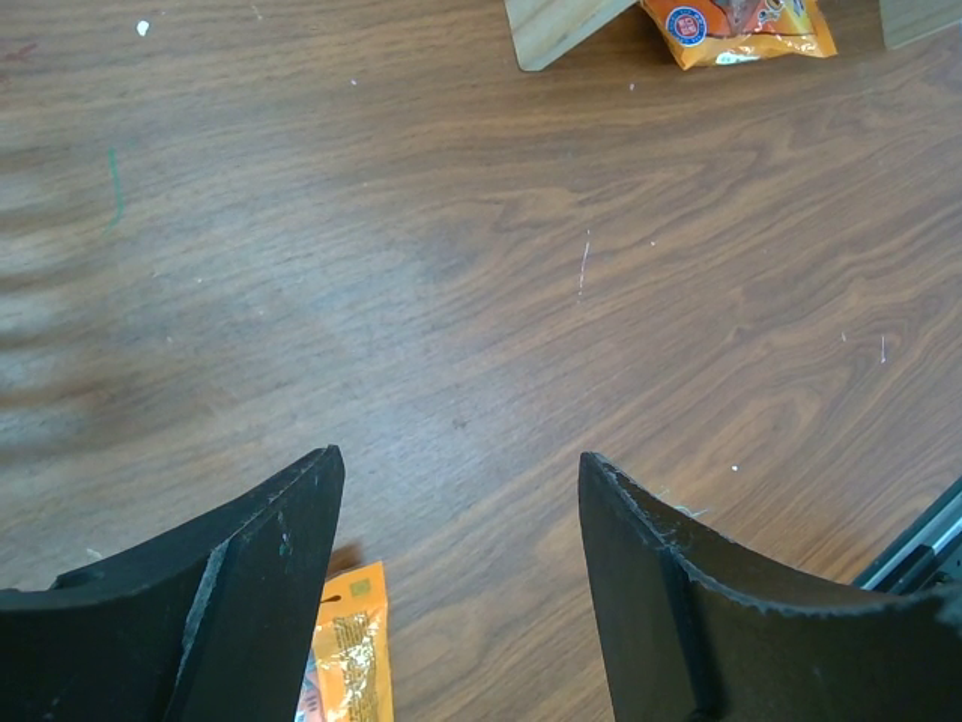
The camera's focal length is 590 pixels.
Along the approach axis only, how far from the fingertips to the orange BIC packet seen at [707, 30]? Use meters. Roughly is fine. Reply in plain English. The approach depth from the fingertips to the orange BIC packet seen at [707, 30] is about 0.30 m.
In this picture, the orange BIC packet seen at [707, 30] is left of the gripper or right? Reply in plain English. Relative to the gripper, the orange BIC packet seen at [707, 30] is on the right.
